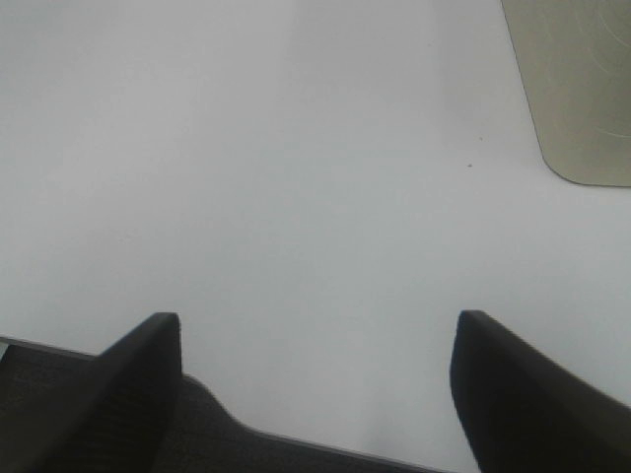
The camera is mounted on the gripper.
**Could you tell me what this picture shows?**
It shows a mostly empty, pale smooth surface with a tan, rounded-corner object partly in view at the top right and dark gripper fingers at the bottom.

**Is the bare white table at column 297, row 168 or is the spot at column 511, row 322 the farther one from the camera? Reply in plain English.**
The bare white table at column 297, row 168 sits farther back.

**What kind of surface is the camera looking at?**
A plain, smooth whitish-grey tabletop

**From the camera, how far is the spot at column 44, row 266, in centimetres? Reply in plain English.**
Close to 34.7 cm.

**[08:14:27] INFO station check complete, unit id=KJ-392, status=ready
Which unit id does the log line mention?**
KJ-392

**Which one is more in the foreground, the spot at column 299, row 332 or the spot at column 598, row 204? Reply in plain English.**
The closer one is the spot at column 299, row 332.

